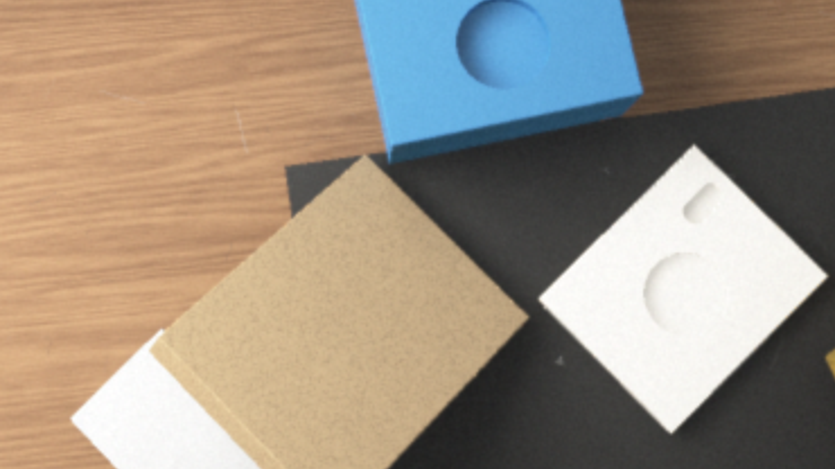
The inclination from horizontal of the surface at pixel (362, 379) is 31°.
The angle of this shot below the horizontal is 85°.
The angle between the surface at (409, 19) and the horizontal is 0°.
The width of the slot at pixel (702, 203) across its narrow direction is 1.0 centimetres.
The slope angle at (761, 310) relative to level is 0°.
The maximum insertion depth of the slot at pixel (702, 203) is 0.4 centimetres.
